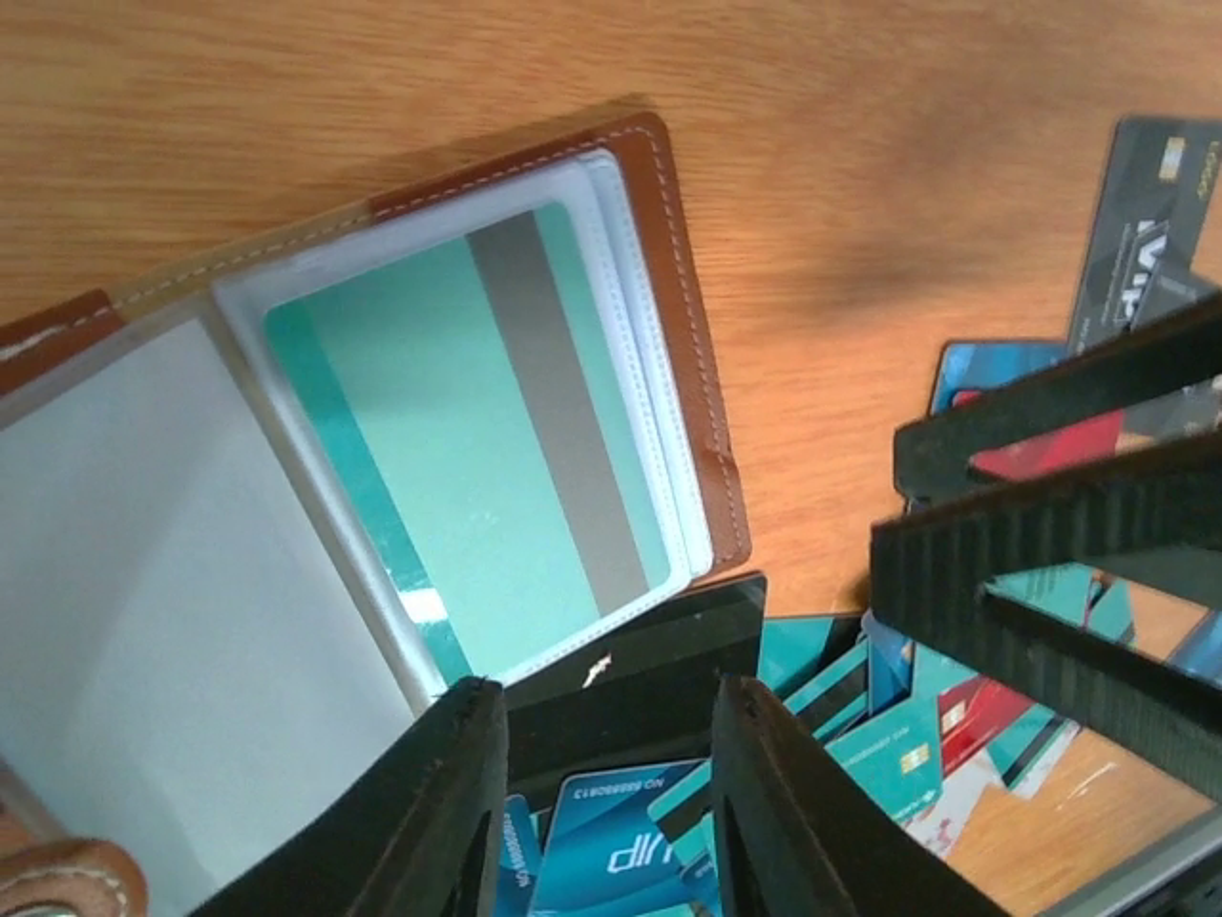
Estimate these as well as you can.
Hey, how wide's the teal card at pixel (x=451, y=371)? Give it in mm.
Something like 54 millimeters.
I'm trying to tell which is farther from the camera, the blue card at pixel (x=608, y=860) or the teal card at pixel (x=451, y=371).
That would be the blue card.
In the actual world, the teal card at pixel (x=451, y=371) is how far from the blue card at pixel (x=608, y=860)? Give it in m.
Around 0.150 meters, point to point.
